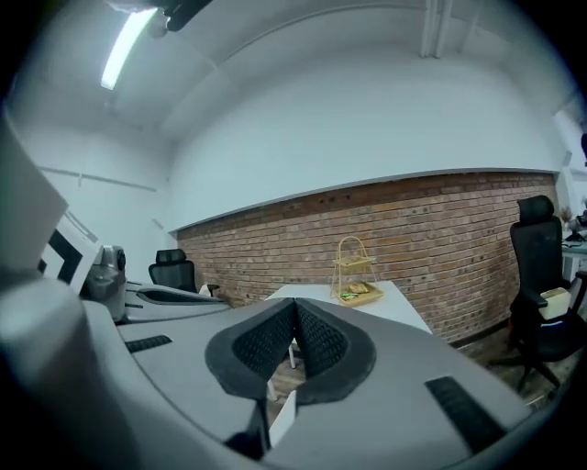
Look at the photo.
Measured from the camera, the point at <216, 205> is 1.301 meters away.
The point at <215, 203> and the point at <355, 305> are 1.480 meters apart.
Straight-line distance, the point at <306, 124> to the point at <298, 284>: 1.277 meters.
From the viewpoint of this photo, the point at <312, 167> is 0.920 meters away.
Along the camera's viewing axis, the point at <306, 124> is 0.928 meters out.
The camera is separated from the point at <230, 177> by 1.226 meters.
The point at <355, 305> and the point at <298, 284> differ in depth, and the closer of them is the point at <355, 305>.
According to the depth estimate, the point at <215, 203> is 1.314 meters from the camera.
